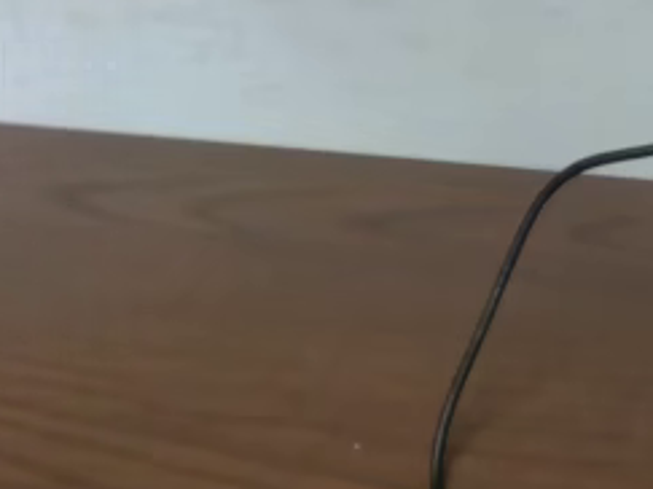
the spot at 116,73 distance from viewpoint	66.9 cm.
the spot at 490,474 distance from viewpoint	33.8 cm.
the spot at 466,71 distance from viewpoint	59.0 cm.
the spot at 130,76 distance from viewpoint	66.7 cm.
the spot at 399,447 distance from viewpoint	35.5 cm.
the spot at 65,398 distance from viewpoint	40.1 cm.
